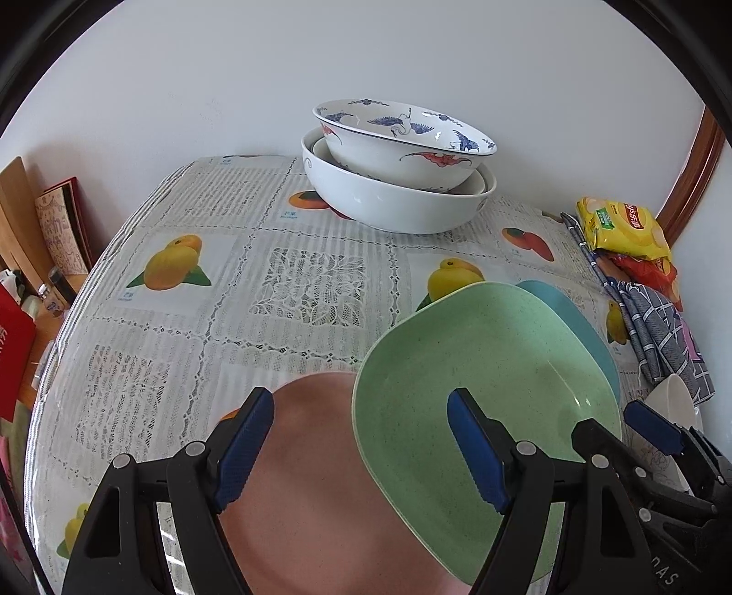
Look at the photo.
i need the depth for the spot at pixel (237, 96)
about 26.0 centimetres
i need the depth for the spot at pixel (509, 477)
about 6.1 centimetres
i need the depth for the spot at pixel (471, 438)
about 8.4 centimetres
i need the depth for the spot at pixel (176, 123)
about 27.0 centimetres
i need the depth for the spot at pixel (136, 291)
about 17.9 centimetres
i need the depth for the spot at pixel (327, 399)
about 13.9 centimetres
